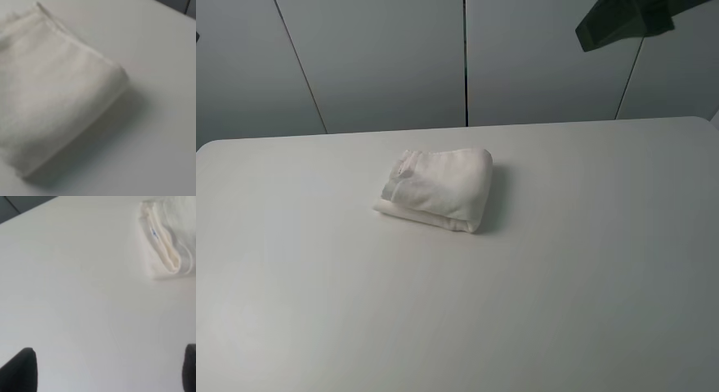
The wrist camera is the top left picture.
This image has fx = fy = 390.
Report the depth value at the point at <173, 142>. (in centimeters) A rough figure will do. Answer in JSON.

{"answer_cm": 45}

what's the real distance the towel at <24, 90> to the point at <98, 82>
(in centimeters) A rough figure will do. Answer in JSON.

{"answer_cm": 8}

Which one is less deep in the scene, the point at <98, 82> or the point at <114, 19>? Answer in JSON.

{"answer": "point at <98, 82>"}

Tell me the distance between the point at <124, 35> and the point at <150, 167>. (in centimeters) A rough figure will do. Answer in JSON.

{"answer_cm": 18}

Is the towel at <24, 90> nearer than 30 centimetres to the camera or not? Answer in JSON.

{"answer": false}

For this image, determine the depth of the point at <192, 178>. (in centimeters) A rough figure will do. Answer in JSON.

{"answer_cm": 44}

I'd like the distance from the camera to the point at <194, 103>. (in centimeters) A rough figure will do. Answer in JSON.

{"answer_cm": 47}

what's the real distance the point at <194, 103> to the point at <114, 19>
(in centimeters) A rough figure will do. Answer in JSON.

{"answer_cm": 16}

